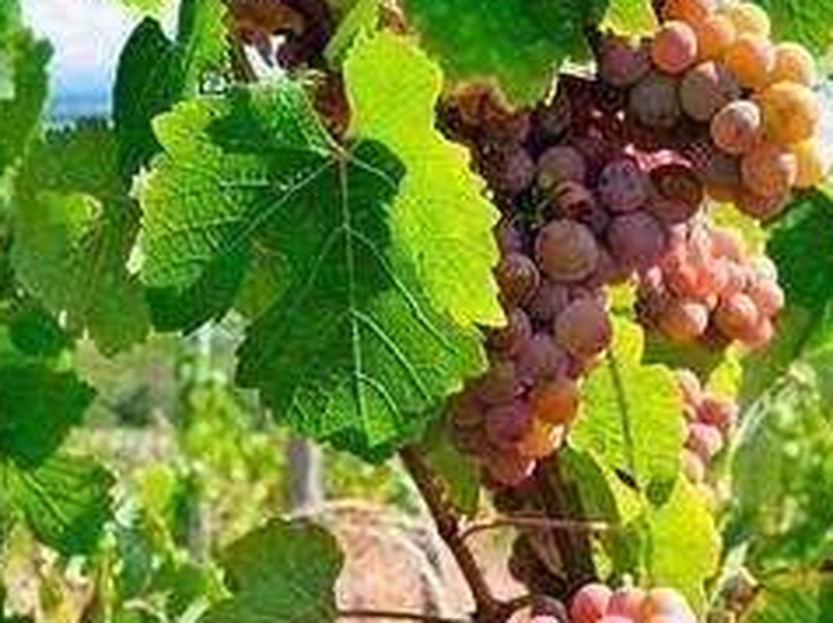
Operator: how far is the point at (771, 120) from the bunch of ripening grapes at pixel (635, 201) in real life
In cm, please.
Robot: About 4.5 centimeters.
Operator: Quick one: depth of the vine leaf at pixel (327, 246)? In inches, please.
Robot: 38.3 inches from the camera.
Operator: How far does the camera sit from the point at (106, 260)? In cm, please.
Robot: Estimated at 107.6 centimeters.
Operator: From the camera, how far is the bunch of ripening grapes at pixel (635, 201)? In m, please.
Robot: It's about 1.017 meters away.
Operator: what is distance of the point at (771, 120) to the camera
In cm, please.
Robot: Estimated at 100.8 centimeters.
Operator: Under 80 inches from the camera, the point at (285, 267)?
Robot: yes
